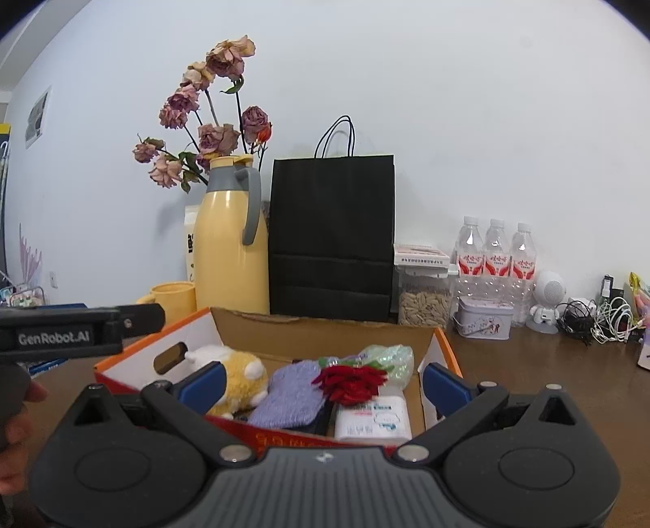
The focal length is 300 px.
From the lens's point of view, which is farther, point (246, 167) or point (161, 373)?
point (246, 167)

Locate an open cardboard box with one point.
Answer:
(321,333)

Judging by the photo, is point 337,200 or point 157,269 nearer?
point 337,200

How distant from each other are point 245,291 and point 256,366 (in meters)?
0.232

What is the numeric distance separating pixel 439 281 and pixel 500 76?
527 millimetres

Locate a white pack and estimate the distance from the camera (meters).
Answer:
(374, 418), 0.227 meters

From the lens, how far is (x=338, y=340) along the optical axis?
39.2 centimetres

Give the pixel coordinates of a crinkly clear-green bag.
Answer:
(386,355)

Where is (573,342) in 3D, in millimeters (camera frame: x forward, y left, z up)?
(463, -513, -101)

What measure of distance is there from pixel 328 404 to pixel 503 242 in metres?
0.532

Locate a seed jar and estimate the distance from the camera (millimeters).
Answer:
[425, 297], 525 millimeters

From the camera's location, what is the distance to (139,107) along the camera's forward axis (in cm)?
74.0

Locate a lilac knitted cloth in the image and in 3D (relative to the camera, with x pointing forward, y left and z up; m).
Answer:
(291, 394), at (0.255, 0.031, -0.089)

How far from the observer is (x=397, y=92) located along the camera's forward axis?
0.559 meters

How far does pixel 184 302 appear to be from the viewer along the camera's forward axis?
1.661 ft

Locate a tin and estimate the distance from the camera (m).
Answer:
(484, 323), 0.497 m

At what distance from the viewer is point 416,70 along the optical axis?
531mm

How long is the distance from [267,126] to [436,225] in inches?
15.71

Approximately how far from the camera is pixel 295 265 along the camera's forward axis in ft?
1.963

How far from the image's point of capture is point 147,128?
750 millimetres

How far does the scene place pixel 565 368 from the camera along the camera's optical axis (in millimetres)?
366

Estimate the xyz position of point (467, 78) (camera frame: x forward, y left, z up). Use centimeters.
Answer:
(50.4, -32.3, 49.0)

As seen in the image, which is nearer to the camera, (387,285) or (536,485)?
(536,485)
